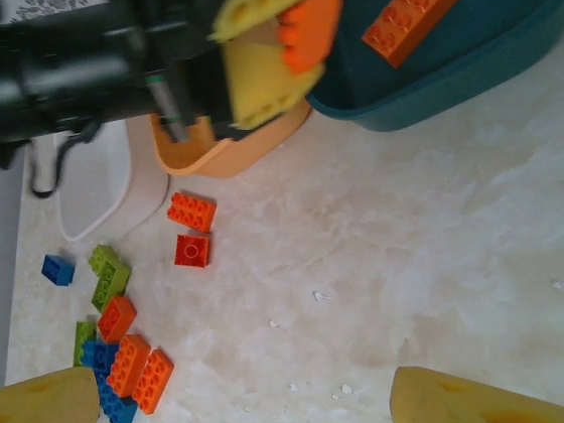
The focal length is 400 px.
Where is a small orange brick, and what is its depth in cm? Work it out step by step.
Position in the image: (133, 353)
Edges: (117, 396), (138, 335)
Size in pixels = sqrt((138 - 117)**2 + (396 - 335)**2) = 65 px
True size ~ 7.1 cm
Depth = focal length * true size / size in pixels = 400 * 7.1 / 65 = 43.7 cm
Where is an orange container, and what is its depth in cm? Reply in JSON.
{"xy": [236, 154], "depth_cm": 34.6}
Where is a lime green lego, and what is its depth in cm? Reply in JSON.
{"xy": [86, 328], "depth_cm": 53.0}
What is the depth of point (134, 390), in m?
0.452
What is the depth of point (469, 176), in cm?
25.9
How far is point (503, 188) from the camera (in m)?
0.246
